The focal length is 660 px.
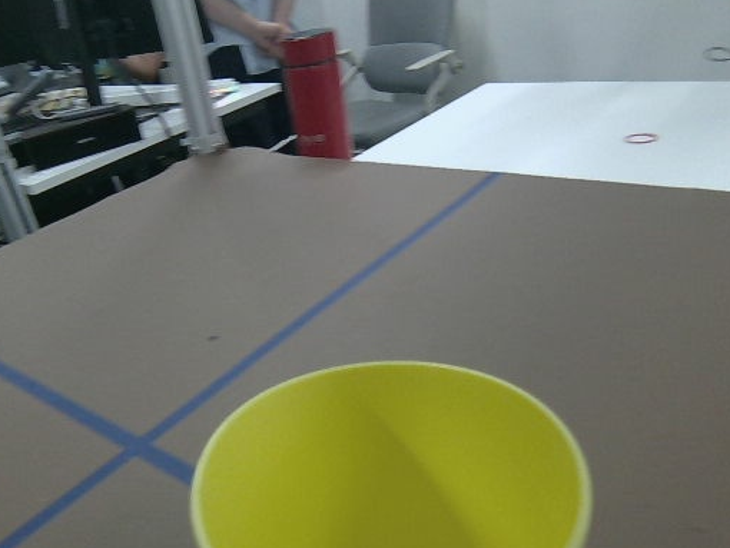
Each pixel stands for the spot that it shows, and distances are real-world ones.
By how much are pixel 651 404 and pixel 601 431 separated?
3.0cm

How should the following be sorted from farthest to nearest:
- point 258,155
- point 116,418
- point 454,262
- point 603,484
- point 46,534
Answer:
point 258,155, point 454,262, point 116,418, point 46,534, point 603,484

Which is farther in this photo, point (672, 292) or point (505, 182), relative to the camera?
point (505, 182)

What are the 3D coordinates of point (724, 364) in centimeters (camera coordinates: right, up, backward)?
(17.9, -4.5, -33.4)

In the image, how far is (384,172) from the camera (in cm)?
66.5

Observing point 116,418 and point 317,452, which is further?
point 116,418

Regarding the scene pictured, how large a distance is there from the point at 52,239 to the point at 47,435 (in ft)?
1.131

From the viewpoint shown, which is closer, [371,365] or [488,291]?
[371,365]

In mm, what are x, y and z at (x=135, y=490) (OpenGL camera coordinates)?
(-115, -109, -328)

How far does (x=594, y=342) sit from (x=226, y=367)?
21.7cm

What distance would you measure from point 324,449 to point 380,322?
0.271m

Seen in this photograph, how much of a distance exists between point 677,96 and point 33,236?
949 millimetres

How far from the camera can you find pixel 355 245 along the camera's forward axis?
1.736 ft

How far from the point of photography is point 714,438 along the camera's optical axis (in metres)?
0.292

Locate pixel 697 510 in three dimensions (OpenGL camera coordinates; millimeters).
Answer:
(132, -93, -263)

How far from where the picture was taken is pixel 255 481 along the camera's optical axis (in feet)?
0.473

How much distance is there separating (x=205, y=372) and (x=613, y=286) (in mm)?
257

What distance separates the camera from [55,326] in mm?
502

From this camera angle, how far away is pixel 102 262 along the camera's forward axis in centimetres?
59.5

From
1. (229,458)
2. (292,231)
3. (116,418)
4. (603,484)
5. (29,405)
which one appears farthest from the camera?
(292,231)

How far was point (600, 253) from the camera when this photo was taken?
0.449 metres

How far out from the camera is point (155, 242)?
0.614 meters

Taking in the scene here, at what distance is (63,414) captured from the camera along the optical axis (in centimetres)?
39.7
